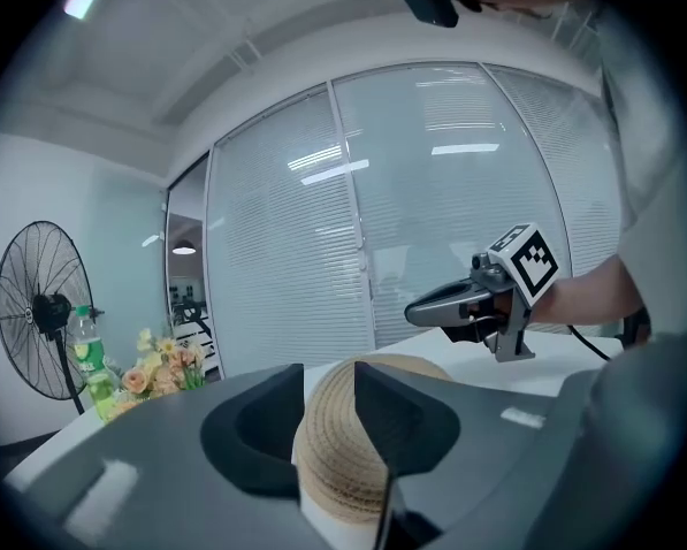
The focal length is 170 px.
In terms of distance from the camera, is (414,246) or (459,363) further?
(414,246)

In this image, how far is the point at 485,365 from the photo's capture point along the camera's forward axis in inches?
11.96

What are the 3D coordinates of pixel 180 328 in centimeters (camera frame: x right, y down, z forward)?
(-182.5, 59.9, 144.1)

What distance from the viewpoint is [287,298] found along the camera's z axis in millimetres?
889

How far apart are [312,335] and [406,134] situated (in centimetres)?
113.7

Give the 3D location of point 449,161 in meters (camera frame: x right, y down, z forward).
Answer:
(0.502, -0.533, 0.671)

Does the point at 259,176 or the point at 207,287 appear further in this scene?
the point at 207,287

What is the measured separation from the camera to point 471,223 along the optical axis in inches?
25.87

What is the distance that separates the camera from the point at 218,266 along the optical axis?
3.430 ft

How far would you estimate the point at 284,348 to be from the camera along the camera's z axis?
2.936 feet

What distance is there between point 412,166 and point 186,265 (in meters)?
2.192

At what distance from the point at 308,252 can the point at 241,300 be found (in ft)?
1.837

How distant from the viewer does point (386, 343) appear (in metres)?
0.755

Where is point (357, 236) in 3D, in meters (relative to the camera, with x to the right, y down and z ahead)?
(0.064, -0.177, 0.786)

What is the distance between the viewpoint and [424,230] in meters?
0.713

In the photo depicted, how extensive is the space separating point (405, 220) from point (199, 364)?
0.840m

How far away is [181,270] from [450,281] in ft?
7.785

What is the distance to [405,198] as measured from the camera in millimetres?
731

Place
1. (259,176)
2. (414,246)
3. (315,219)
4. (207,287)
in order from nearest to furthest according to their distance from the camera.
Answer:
(414,246) < (315,219) < (259,176) < (207,287)

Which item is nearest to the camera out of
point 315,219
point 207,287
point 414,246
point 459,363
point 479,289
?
point 479,289

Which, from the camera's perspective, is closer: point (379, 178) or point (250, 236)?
point (379, 178)

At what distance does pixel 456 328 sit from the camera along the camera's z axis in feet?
0.719

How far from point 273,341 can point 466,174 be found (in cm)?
132.0
